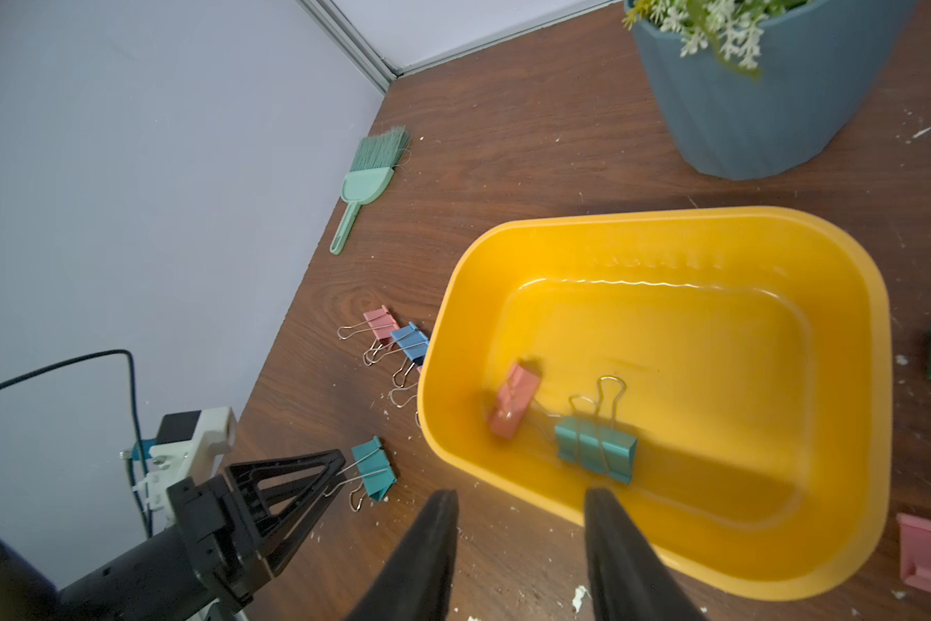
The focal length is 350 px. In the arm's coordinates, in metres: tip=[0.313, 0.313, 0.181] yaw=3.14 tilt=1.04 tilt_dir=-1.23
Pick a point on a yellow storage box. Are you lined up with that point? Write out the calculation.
Yellow storage box: pixel (692, 342)
Going straight down, the gripper lands at: (635, 512)
Offset right in the image ≈ 0.053 m
Offset up in the image ≈ 0.094 m
Image right, in the arm's axes = (cos(yaw), sin(yaw)) = (cos(3.14), sin(3.14)) = (-1.000, 0.002)
Image up, in the arm's axes = (-sin(yaw), cos(yaw)) = (-0.002, -1.000)
Move = offset right × image right + offset up × image up = 0.053 × (-1.000, 0.002) + 0.094 × (-0.002, -1.000) = (-0.053, -0.094) m
New position = tip + move = (0.313, 0.313) + (-0.053, -0.094) = (0.260, 0.219) m
Length of the move = √((-0.053)² + (-0.094)²) = 0.108 m
Lined up (within 0.02 m)? 0.108 ≥ 0.02, so no
